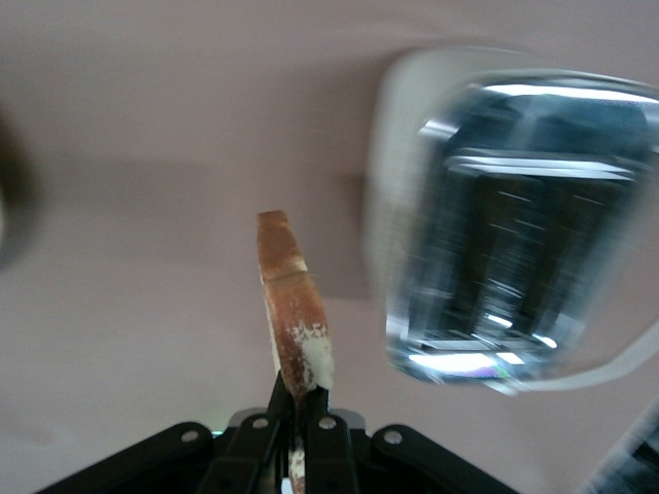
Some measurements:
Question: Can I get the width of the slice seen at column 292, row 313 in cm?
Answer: 2.1 cm

